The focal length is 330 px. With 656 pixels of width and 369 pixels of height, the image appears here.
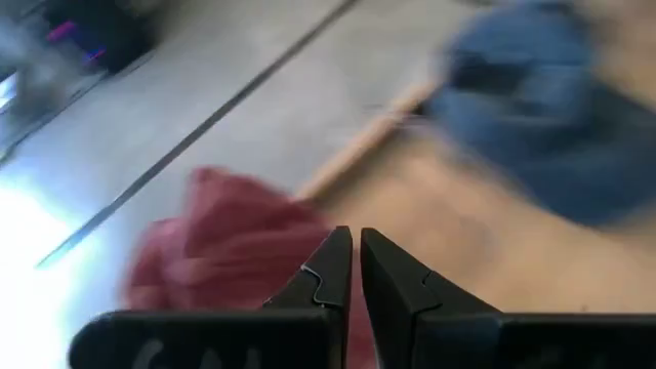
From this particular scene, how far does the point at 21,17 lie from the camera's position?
2127 millimetres

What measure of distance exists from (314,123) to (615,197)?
1.44 m

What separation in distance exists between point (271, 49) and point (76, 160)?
1499 millimetres

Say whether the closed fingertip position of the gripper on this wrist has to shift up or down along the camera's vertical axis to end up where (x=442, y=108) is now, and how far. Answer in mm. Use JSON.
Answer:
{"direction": "up", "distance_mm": 109}

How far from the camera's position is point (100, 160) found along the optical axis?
2.10 metres

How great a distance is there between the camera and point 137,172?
1.93m

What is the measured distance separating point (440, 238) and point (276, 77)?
174.0cm

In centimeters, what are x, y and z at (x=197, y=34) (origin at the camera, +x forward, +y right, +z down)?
(237.1, -96.1, -110.3)

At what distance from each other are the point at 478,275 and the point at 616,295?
0.367ft

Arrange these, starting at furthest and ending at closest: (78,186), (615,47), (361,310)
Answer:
(78,186) > (615,47) > (361,310)

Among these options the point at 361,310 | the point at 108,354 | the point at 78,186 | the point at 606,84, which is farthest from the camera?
the point at 78,186

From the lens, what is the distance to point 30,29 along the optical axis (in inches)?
85.45

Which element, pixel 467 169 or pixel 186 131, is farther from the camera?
pixel 186 131

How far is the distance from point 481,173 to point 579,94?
117mm

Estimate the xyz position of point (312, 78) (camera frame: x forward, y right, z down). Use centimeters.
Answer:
(180.0, -10.1, -59.3)

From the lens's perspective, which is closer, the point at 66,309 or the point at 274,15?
the point at 66,309

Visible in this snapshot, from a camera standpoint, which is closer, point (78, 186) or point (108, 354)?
point (108, 354)

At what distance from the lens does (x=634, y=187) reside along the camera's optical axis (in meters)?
0.28

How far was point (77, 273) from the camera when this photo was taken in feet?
5.74

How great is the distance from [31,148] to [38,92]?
1.525ft

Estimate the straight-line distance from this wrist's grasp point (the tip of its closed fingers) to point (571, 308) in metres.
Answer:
0.29

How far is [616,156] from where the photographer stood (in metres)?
0.29

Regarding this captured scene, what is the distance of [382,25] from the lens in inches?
71.30

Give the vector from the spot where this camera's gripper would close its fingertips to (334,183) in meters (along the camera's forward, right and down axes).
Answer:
(0.313, -0.005, -0.024)

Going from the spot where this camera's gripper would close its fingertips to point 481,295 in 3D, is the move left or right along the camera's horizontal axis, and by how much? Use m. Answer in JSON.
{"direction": "right", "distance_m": 0.138}

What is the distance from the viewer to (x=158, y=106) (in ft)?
7.06

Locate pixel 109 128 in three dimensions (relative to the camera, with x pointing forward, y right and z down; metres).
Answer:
(2.224, -1.499, -0.399)
